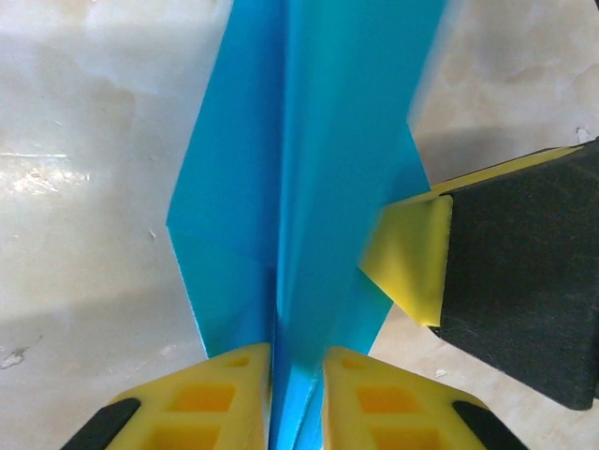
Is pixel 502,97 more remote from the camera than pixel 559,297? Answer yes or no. Yes
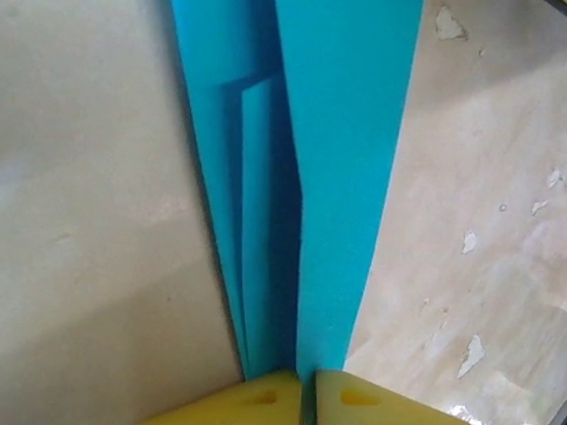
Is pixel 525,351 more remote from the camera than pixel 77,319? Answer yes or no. Yes
